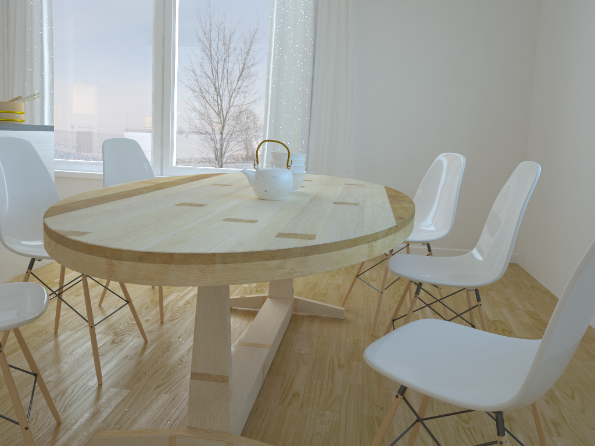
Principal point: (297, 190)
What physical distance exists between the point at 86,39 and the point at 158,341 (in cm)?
330

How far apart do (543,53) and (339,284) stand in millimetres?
2309

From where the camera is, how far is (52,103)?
457 cm

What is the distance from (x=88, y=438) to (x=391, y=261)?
123 centimetres

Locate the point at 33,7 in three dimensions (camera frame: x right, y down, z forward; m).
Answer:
(-2.28, -1.59, 4.44)

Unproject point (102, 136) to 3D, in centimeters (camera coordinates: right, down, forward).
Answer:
(-177, -49, 466)

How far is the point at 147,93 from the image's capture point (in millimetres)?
4568

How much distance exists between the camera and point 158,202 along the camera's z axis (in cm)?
162

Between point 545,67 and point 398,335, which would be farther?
point 545,67

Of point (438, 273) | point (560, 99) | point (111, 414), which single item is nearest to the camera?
point (111, 414)

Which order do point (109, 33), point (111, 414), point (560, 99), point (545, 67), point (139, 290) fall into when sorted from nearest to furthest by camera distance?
point (111, 414), point (139, 290), point (560, 99), point (545, 67), point (109, 33)

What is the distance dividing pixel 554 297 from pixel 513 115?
4.95 feet

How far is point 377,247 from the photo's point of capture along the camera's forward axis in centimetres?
131

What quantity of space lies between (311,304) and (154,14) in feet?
10.0

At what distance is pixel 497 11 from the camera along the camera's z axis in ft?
13.2

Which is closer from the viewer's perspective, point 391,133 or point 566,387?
point 566,387

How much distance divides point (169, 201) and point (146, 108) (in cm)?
317

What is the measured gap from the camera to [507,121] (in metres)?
4.09

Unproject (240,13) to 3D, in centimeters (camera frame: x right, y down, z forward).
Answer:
(-48, -151, 438)

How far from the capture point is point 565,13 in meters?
3.44

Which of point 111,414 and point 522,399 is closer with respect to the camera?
point 522,399

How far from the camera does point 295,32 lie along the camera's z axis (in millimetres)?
4175

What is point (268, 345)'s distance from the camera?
2104 millimetres
